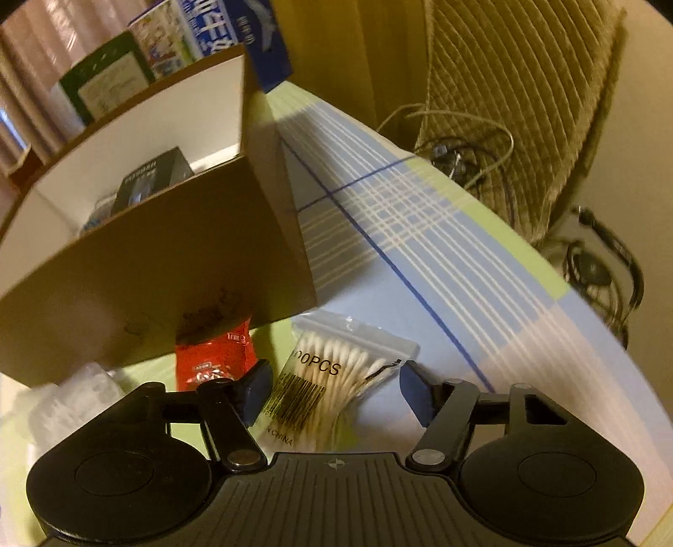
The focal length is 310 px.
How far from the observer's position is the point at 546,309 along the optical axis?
6.53 inches

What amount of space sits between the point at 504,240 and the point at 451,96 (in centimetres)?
60.0

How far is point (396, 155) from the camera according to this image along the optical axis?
266mm

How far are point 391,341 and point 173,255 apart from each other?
12.4cm

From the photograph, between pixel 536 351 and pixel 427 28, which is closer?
pixel 536 351

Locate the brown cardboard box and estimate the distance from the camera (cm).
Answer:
(147, 269), 13.3 cm

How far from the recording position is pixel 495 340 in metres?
0.165

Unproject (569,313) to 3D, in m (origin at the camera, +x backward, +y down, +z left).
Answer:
(-0.159, 0.014, -0.148)

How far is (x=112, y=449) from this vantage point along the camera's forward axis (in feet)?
0.161

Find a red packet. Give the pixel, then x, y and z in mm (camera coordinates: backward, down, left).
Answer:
[215,358], at (-168, 38, 69)

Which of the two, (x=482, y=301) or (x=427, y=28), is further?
(x=427, y=28)

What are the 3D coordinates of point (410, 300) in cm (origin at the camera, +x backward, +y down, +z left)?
(-19.1, 0.6, -4.6)

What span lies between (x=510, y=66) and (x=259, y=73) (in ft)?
1.512

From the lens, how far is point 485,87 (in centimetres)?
50.2

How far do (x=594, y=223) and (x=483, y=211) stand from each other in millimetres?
281

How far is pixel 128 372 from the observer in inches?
8.09

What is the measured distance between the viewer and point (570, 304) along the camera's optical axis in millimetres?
162

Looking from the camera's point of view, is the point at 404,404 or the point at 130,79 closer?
the point at 404,404

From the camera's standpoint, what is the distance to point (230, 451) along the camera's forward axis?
59mm
